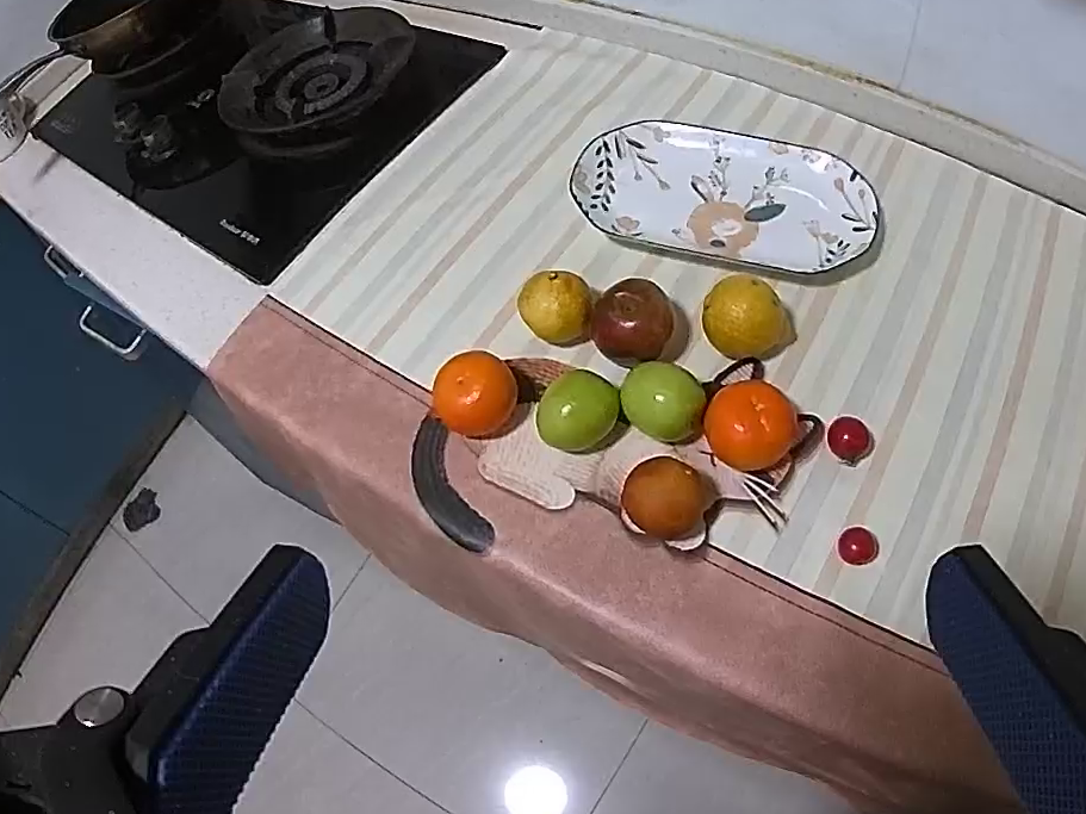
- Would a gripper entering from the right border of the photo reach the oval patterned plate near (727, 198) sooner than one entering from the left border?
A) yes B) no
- A) yes
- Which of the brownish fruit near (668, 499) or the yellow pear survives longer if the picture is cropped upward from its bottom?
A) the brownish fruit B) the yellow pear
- B) the yellow pear
